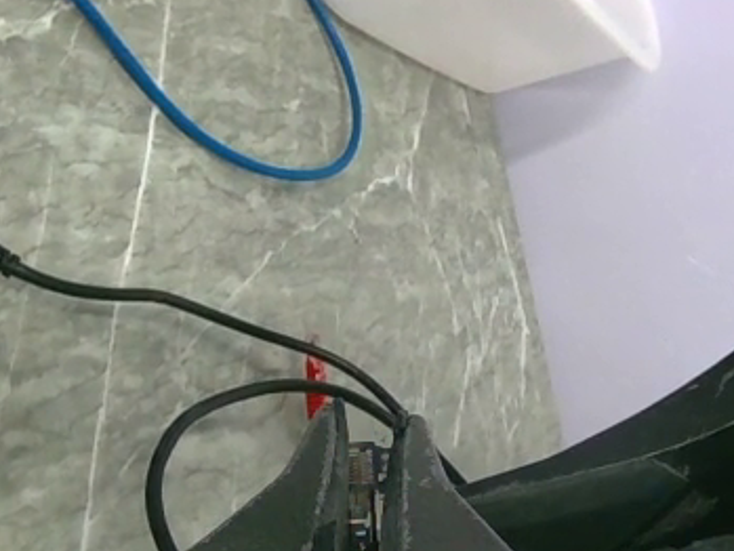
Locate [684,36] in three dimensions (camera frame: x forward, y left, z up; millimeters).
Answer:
(683, -265, 198)

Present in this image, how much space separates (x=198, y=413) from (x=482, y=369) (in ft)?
0.94

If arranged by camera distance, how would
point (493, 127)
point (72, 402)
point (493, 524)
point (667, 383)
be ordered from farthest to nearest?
point (493, 127) > point (667, 383) > point (72, 402) > point (493, 524)

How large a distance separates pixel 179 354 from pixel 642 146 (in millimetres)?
483

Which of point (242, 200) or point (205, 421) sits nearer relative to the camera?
point (205, 421)

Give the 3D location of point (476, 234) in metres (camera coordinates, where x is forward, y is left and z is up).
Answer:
(0.647, -0.086, 0.032)

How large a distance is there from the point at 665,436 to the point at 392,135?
0.42m

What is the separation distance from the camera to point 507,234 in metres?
0.70

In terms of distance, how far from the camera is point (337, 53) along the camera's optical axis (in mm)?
527

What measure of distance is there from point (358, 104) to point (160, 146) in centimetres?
16.1

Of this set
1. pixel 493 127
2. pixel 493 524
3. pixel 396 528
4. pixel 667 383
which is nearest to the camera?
pixel 396 528

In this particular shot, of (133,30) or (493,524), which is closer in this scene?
(493,524)

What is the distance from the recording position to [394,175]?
0.56 meters

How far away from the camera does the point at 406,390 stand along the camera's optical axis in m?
0.51

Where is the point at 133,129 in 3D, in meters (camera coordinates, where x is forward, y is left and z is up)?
(0.376, 0.103, 0.064)

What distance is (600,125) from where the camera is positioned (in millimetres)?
721

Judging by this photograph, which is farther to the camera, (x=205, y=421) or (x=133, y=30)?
(x=133, y=30)

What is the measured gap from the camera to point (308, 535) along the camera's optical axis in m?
0.09

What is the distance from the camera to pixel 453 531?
0.09 metres

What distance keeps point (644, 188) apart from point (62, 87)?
19.74 inches

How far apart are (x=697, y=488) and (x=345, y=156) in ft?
1.11

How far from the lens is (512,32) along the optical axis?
57.1 cm

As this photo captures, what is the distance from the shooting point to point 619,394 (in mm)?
702
